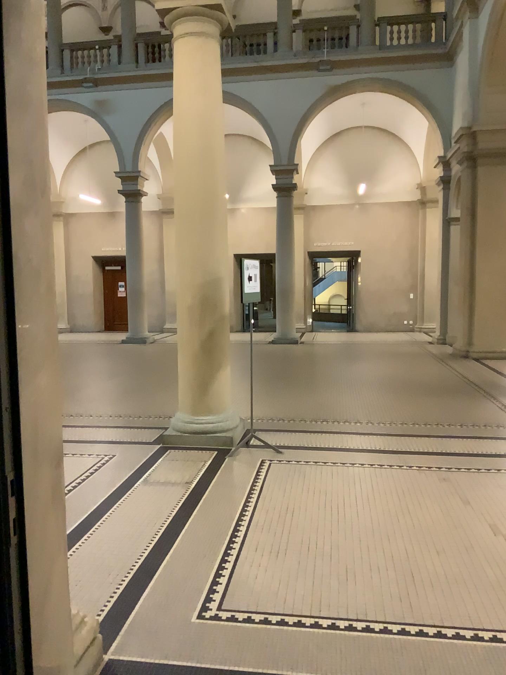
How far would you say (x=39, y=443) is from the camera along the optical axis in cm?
171

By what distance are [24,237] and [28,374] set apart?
0.36m

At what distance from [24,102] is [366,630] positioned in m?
2.49

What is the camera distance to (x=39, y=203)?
4.92 feet

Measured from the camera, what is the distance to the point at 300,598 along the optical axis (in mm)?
2783

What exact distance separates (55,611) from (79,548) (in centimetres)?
171

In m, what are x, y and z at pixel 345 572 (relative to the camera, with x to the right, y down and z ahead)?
(0.51, 1.31, 3.04)

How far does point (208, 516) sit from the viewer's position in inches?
149

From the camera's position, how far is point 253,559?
10.5 ft

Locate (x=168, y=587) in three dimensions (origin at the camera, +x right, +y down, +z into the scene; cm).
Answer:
(-43, 134, 290)

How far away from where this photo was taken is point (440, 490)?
4199 millimetres

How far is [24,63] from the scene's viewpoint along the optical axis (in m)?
1.37

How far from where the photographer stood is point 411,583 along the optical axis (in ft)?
9.61

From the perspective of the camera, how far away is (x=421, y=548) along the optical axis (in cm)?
331

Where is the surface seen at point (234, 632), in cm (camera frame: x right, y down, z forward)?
(-8, 137, 253)

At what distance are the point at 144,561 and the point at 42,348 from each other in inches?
79.2
